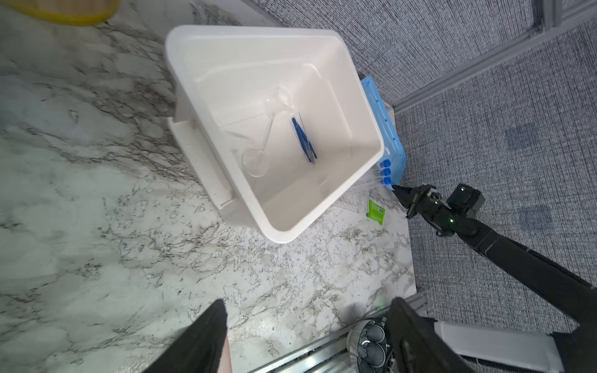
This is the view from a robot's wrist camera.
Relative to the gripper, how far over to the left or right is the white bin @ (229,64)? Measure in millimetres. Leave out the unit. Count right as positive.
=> -100
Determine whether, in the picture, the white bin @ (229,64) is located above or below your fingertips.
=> above
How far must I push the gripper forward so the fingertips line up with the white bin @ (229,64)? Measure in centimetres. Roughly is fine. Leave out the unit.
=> 26
